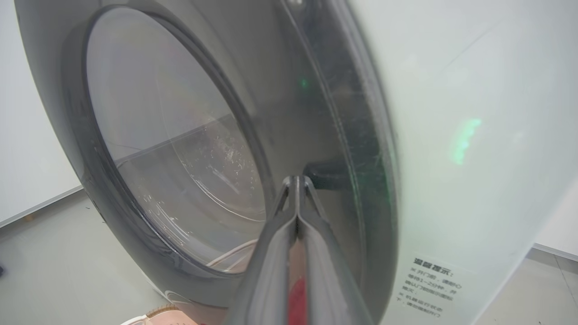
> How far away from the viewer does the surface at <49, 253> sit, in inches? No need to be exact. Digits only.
25
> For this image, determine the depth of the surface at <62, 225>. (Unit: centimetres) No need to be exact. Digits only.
72
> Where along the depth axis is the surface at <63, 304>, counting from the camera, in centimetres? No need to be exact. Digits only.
50
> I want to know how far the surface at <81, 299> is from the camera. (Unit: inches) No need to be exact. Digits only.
20
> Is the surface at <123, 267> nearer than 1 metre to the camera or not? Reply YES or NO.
YES.
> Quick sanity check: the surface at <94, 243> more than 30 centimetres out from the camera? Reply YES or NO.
YES.
